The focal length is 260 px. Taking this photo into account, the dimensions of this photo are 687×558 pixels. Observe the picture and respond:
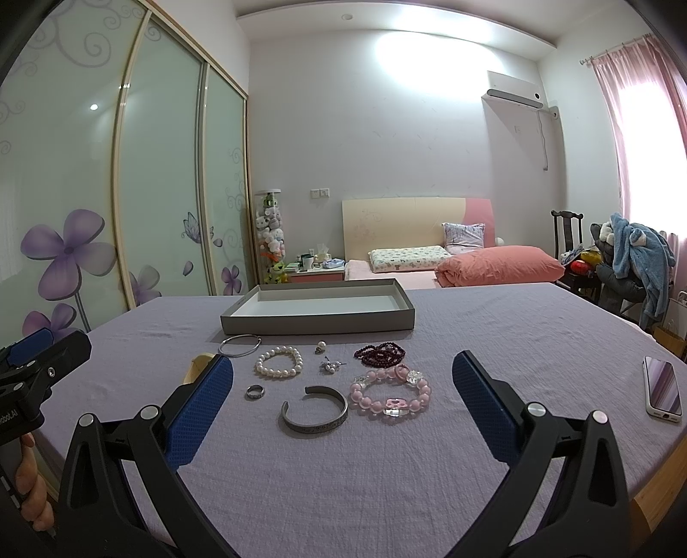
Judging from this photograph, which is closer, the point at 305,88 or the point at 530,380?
the point at 530,380

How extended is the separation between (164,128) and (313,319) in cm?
148.3

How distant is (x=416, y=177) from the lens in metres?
2.309

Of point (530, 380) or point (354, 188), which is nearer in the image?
point (530, 380)

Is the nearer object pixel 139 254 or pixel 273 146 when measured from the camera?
pixel 139 254

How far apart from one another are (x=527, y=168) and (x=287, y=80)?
2.723 metres

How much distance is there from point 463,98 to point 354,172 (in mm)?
1464

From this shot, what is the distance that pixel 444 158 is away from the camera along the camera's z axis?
2.251 m

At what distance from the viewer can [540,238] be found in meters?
2.354

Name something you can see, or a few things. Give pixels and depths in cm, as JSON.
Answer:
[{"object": "grey tray", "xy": [317, 323], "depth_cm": 41.1}]

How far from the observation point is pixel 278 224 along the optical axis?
2.277 metres

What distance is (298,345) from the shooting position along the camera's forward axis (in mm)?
388

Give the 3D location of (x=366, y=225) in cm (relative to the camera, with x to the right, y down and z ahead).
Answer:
(20.4, -47.7, 236.7)

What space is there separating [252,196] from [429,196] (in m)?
1.694

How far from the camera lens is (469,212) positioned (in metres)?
2.291

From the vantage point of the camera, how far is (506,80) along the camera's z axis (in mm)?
1843

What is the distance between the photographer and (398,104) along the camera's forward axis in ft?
7.035

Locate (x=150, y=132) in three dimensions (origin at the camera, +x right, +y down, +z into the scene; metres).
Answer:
(-1.012, -0.766, 0.949)
